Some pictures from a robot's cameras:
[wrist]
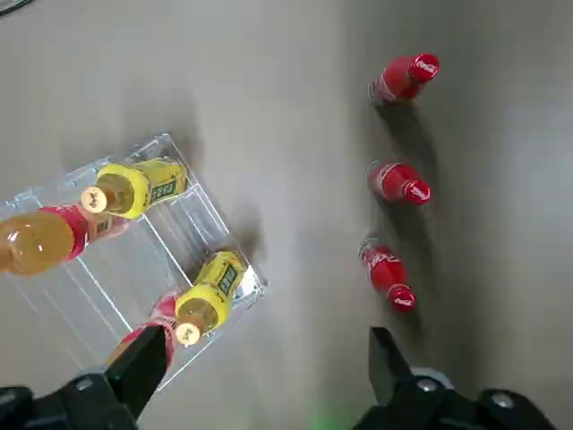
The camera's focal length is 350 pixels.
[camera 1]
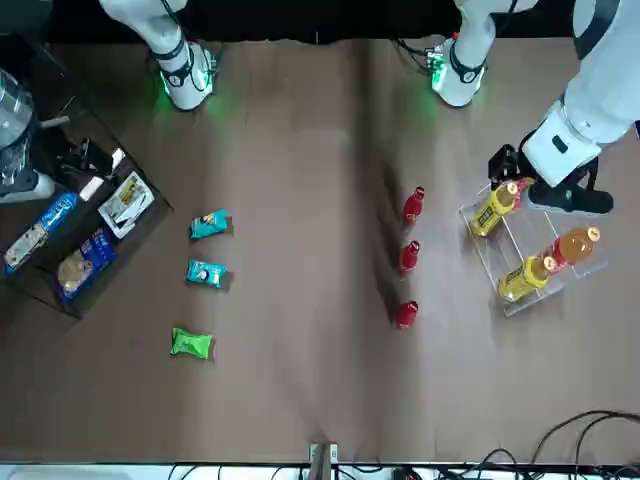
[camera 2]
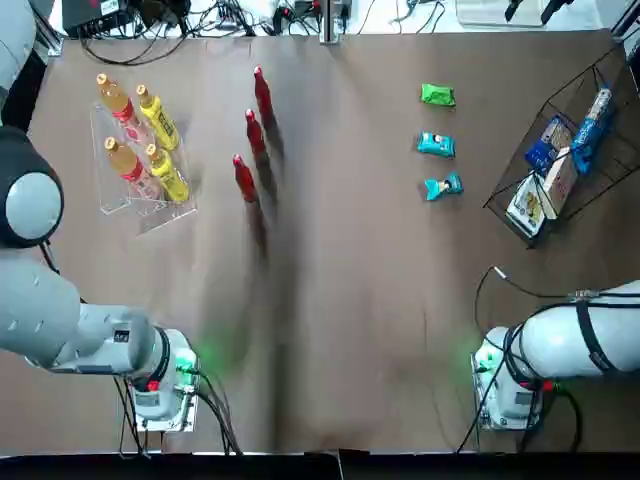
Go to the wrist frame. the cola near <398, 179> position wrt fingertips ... right by 14.1 centimeters, then up by 6.5 centimeters, then forward by 28.7 centimeters
